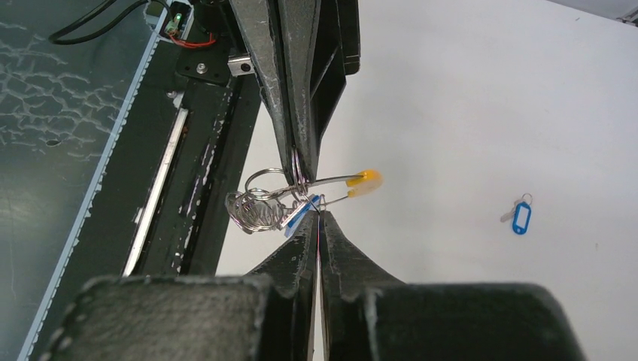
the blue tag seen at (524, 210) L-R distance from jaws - Right 12 inches
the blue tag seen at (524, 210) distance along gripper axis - 7 inches
